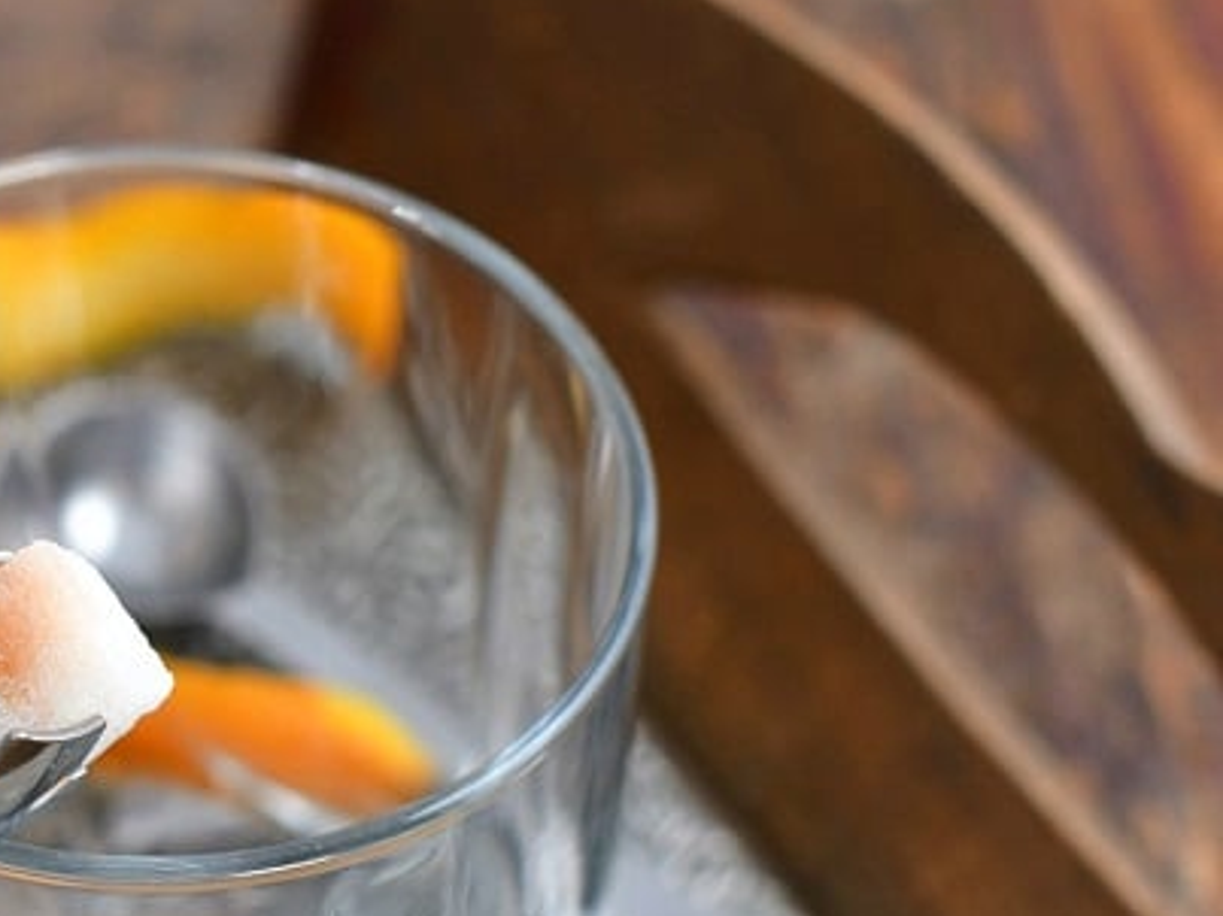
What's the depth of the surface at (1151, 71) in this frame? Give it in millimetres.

The surface at (1151, 71) sits about 592 mm away.

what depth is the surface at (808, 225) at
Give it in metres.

Looks like 0.500 m.

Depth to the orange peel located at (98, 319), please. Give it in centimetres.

Somewhere near 49.5 cm.

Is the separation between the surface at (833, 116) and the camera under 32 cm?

No.

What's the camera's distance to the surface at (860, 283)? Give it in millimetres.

Roughly 498 mm from the viewpoint.

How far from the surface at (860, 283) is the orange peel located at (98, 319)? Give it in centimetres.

Just about 7.9 cm.

